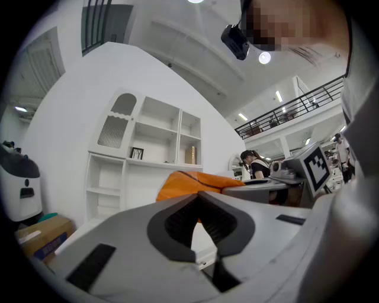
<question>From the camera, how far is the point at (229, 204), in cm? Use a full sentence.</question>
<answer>Along the camera's viewing axis, the point at (229, 204) is 6.9 cm out.</answer>
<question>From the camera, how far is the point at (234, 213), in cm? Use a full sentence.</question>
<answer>Along the camera's viewing axis, the point at (234, 213) is 5.6 cm out.</answer>
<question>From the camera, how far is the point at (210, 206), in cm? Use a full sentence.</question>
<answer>Along the camera's viewing axis, the point at (210, 206) is 8.1 cm out.</answer>
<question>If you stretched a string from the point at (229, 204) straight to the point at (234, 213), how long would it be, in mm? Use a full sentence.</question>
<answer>The distance from the point at (229, 204) to the point at (234, 213) is 14 mm.</answer>
